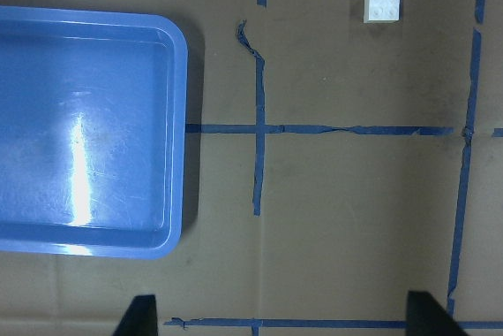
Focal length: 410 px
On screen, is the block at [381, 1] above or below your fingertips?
Above
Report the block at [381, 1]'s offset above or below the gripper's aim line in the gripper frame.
7.3 inches up
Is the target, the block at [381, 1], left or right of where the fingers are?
Right
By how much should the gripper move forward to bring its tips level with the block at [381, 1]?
Around 11.3 inches
